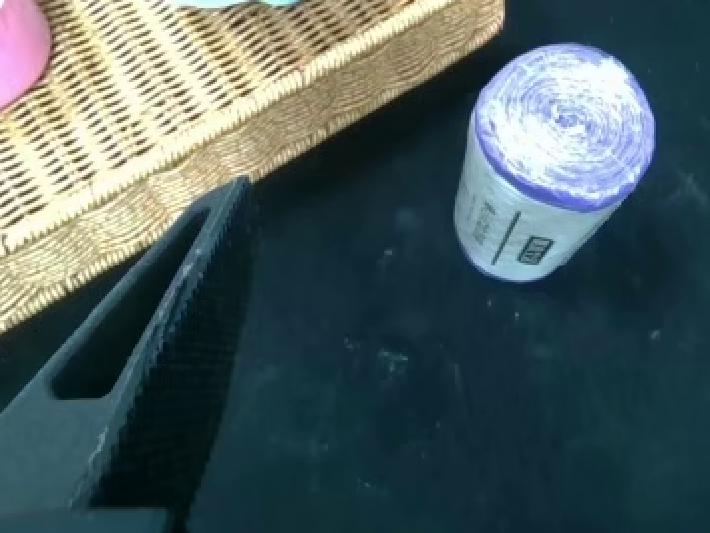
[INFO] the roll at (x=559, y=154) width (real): 0.061 metres
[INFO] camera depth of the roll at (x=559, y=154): 0.221 metres
